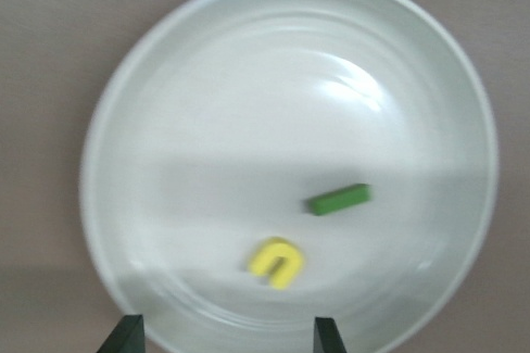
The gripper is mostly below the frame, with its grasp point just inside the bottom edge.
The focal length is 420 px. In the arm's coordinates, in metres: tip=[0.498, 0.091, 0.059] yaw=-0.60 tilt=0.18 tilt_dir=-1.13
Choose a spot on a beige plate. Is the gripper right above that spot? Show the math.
Beige plate: at (180, 96)
Where the gripper would land: (220, 275)
Offset right in the image ≈ -0.016 m
Offset up in the image ≈ 0.092 m
Image right, in the arm's axes = (cos(yaw), sin(yaw)) = (cos(-0.60), sin(-0.60)) = (0.825, -0.565)
Image up, in the arm's axes = (-sin(yaw), cos(yaw)) = (0.565, 0.825)
Move = offset right × image right + offset up × image up = -0.016 × (0.825, -0.565) + 0.092 × (0.565, 0.825) = (0.039, 0.085) m
Goal = tip + move = (0.498, 0.091) + (0.039, 0.085) = (0.537, 0.176) m
Length of the move = √(0.039² + 0.085²) = 0.094 m
Lined up (within 0.02 m)? 0.094 ≥ 0.02, so no
